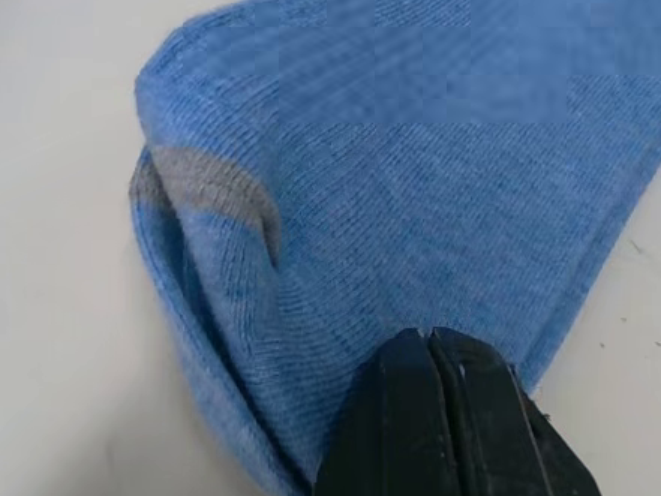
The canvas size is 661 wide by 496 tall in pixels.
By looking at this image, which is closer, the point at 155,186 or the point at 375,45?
the point at 155,186

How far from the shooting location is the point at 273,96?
0.336 ft

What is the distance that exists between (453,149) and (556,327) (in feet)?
0.13

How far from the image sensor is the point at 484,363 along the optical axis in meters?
0.07

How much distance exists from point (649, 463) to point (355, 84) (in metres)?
0.09

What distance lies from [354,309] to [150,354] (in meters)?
0.04

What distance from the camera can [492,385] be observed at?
2.73 inches

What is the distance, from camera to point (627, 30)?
0.469ft

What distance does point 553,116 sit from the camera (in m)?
0.13

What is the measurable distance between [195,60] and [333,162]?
2.9 centimetres

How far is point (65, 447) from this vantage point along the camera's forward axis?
94 mm

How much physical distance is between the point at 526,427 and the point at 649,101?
0.10 meters

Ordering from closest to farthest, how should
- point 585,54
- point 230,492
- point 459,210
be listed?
point 230,492 < point 459,210 < point 585,54

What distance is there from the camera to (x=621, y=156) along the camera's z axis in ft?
0.41

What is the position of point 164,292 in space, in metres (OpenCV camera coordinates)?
(-0.024, 0.007, 0.089)

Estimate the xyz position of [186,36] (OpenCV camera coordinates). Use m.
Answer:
(-0.023, -0.034, 0.101)

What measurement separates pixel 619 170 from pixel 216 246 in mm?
88

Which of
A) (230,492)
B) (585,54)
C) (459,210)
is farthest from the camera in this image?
(585,54)

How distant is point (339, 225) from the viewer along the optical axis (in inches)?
4.10

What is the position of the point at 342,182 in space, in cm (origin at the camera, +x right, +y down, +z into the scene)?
(0.2, -1.2, 10.8)

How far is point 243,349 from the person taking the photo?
0.270 feet

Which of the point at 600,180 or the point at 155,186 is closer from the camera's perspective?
the point at 155,186

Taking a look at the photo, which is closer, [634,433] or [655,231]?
[634,433]
